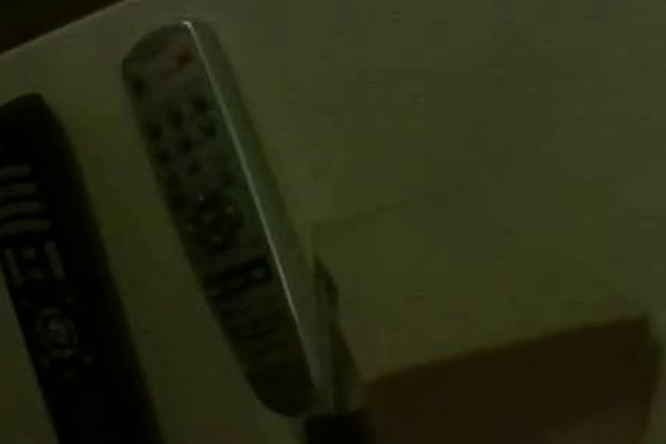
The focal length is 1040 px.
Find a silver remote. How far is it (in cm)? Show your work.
Location: (212, 212)
Opposite edges: (179, 243), (281, 202)
Size in the image = √((281 - 179)² + (243 - 202)²) = 110 px
Physical size ≈ 4.8 cm
Distance from the camera = focal length × physical size / size in the image = 1040 × 4.8 / 110 = 45.4 cm
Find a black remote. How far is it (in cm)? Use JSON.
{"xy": [57, 312], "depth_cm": 49.9}
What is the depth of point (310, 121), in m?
0.41
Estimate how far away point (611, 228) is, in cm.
35.7
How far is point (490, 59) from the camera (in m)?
0.36
